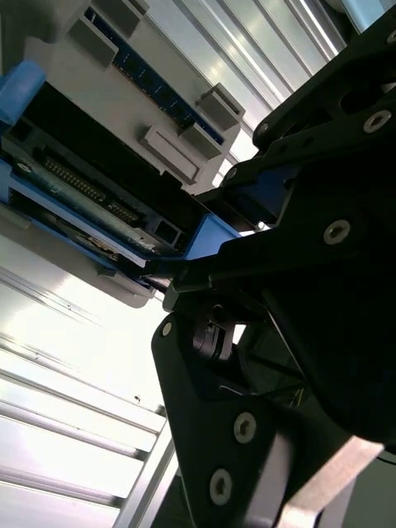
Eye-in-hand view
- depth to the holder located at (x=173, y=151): 274 mm
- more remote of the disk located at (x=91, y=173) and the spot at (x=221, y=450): the disk located at (x=91, y=173)
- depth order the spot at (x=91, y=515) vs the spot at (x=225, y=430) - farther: the spot at (x=91, y=515)
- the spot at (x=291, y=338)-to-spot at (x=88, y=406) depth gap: 188 mm
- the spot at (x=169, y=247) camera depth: 125 mm
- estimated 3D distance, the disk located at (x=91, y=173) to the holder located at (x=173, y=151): 177 mm
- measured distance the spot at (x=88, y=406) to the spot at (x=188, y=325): 199 mm
